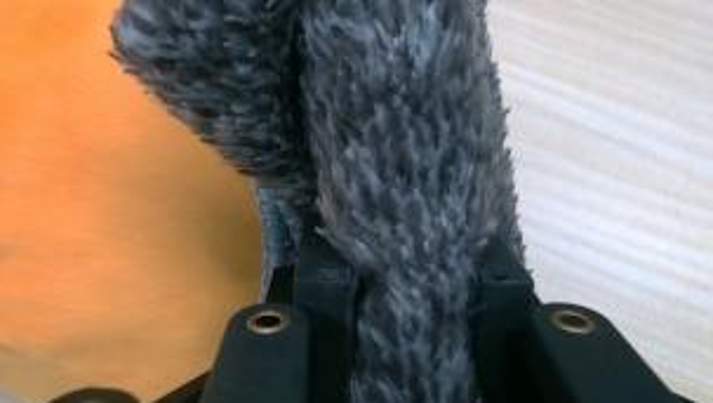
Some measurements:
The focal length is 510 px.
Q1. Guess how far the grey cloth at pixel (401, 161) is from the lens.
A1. Estimated at 7.3 centimeters.

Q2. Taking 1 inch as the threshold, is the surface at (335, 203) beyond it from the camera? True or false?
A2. True.

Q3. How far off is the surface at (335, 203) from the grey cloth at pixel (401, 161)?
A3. About 1.2 centimeters apart.

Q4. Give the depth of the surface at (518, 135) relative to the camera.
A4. 21.5 centimeters, roughly.

